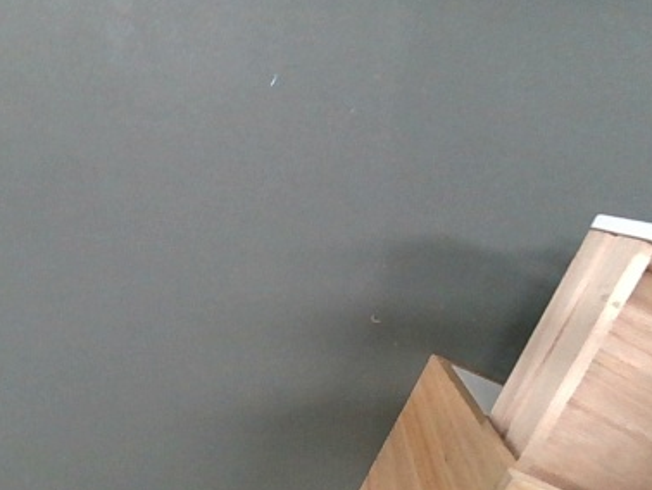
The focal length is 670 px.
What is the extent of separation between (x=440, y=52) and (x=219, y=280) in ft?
0.798

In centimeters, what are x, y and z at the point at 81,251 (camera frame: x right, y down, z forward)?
(-20.1, 0.5, 53.3)

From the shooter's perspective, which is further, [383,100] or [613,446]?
[383,100]

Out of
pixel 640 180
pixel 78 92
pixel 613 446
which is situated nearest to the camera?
pixel 613 446

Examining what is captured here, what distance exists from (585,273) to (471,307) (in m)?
0.151

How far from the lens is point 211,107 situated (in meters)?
0.521

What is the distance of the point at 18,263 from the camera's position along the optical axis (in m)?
0.532

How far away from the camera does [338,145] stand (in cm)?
53.1

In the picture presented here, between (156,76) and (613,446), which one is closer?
(613,446)

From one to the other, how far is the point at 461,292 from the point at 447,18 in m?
0.209

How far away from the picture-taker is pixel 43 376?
0.549 metres

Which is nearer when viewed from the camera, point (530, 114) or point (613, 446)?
point (613, 446)

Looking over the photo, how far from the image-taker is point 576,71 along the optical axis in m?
0.532

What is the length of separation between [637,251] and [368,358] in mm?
244

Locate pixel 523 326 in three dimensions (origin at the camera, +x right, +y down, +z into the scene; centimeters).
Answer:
(16.0, 6.8, 56.2)

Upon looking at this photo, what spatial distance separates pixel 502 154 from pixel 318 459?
11.57 inches

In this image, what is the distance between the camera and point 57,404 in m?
0.553

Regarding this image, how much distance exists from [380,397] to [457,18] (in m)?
0.303

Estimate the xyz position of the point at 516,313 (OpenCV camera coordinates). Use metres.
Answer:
(0.153, 0.056, 0.560)

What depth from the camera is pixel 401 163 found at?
1.757ft

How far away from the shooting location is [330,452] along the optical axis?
572 mm

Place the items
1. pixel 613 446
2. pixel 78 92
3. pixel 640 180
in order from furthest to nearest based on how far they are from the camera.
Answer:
pixel 640 180
pixel 78 92
pixel 613 446

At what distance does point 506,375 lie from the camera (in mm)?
568
